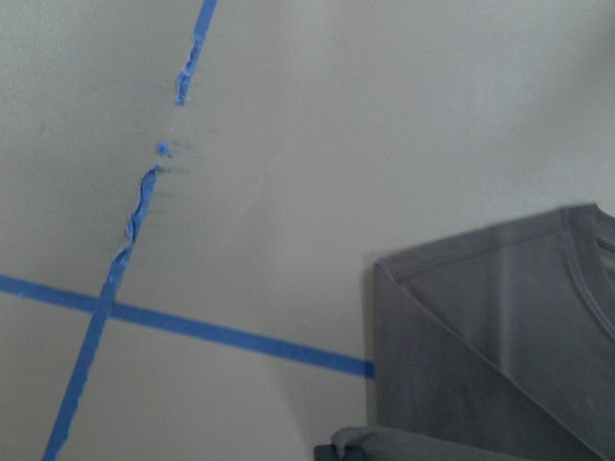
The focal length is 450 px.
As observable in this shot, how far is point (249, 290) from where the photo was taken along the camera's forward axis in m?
0.269

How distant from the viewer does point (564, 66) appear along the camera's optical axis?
0.333 m

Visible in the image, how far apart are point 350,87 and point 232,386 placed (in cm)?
21.3

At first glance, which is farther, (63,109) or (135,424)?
(63,109)

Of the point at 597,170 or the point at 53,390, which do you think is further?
the point at 597,170

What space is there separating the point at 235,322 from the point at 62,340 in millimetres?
98

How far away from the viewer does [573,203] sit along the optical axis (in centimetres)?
30.0

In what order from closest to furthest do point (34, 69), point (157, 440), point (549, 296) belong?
1. point (157, 440)
2. point (549, 296)
3. point (34, 69)

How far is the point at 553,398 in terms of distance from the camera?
26.5cm

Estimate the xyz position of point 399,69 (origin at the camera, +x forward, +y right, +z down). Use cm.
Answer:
(32.3, 6.6, -11.8)

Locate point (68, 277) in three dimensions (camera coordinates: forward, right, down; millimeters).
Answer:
(265, -142, 26)

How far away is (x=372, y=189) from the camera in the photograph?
294 mm

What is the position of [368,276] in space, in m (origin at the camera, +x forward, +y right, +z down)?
(0.276, 0.037, 0.027)

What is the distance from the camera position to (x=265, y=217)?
284 millimetres

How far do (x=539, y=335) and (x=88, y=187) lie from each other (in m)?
0.296

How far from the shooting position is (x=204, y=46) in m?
0.319

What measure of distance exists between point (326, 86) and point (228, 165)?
0.297 feet

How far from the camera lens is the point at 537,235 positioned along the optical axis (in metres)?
0.293

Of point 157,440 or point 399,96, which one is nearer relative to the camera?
point 157,440

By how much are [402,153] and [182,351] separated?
189mm

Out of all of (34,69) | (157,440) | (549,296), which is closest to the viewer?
(157,440)

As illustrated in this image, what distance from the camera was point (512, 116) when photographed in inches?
12.50

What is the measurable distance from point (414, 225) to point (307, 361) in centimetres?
11.0
